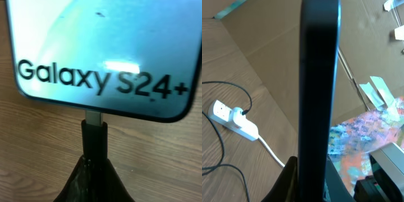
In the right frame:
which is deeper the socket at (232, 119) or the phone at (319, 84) socket
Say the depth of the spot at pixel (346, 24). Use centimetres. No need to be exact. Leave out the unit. 88
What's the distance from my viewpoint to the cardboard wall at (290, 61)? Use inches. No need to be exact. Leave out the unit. 38
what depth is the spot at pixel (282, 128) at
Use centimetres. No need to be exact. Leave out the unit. 96
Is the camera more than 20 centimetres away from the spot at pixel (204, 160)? Yes
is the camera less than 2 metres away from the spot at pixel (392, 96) Yes
